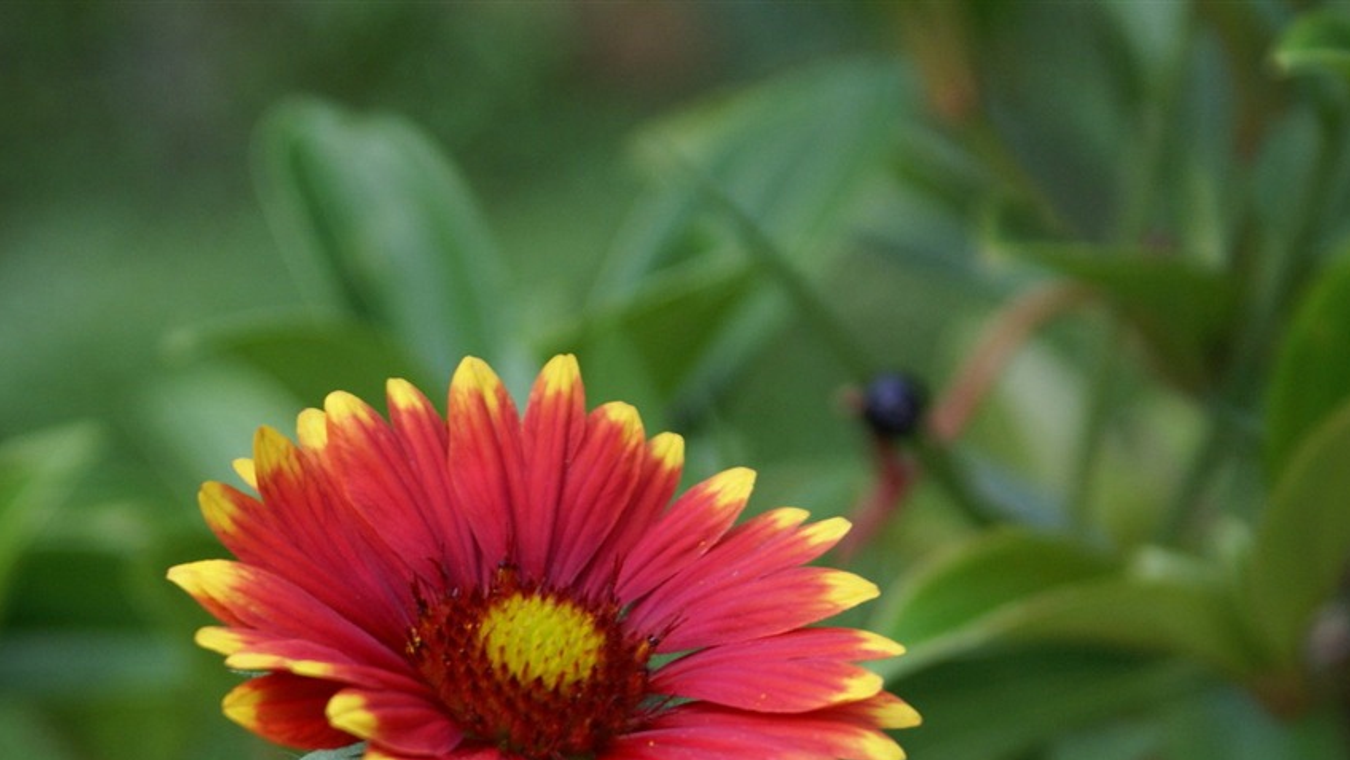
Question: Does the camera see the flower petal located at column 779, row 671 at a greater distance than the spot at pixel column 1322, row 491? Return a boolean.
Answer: False

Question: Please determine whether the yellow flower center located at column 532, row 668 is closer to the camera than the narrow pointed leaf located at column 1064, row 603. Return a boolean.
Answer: True

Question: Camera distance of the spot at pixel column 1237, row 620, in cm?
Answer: 39 cm

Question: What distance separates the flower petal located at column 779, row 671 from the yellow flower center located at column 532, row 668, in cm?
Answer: 3 cm

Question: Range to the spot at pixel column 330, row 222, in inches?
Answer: 17 in

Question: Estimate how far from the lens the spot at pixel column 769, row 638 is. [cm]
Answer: 29 cm

